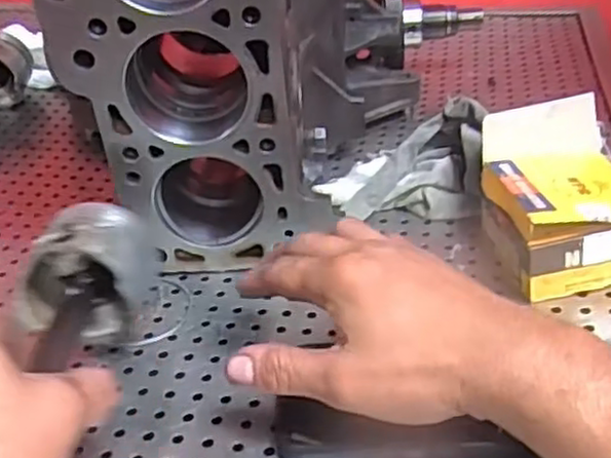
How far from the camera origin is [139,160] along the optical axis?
448 millimetres

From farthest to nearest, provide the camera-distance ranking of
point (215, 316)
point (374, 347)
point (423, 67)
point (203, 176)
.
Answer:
point (423, 67) → point (203, 176) → point (215, 316) → point (374, 347)

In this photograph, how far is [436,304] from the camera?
1.044 ft

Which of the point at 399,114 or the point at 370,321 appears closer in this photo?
the point at 370,321

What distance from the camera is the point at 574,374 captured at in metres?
0.289

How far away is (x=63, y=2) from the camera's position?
38.6 cm

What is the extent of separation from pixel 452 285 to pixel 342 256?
0.172 feet

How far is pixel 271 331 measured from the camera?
44.6 centimetres

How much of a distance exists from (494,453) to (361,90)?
14.19 inches

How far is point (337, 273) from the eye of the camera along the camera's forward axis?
13.26 inches

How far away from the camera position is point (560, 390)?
0.285 m

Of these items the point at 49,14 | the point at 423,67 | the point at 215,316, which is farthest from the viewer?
the point at 423,67

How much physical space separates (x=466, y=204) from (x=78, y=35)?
0.951 ft

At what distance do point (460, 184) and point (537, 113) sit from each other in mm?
76

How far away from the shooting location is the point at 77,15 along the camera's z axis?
1.281ft

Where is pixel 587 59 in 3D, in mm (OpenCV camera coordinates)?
(281, -169, 726)

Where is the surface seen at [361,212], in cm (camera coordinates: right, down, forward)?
(4.2, -1.3, 53.7)

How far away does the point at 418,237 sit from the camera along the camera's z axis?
0.517 meters

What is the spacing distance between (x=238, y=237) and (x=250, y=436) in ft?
0.497

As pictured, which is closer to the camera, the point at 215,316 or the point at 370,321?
the point at 370,321

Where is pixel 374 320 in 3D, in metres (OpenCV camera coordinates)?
(0.031, 0.041, 0.323)

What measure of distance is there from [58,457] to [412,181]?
338mm

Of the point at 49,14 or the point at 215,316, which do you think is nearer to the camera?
the point at 49,14
